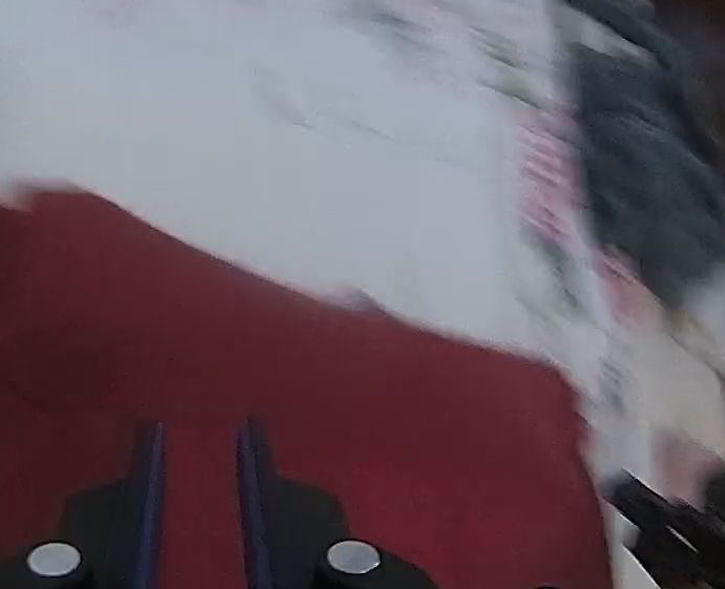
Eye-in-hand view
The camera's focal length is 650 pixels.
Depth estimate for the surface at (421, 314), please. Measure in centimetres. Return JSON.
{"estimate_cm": 33.0}
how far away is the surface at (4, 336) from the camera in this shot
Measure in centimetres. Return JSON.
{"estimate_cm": 14.3}
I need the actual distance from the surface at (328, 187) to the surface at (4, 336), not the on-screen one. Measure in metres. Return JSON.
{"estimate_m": 0.175}
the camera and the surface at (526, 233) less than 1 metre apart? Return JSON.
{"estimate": true}
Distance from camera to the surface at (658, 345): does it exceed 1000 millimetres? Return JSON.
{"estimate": false}
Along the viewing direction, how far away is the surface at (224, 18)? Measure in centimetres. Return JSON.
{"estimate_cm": 25.9}
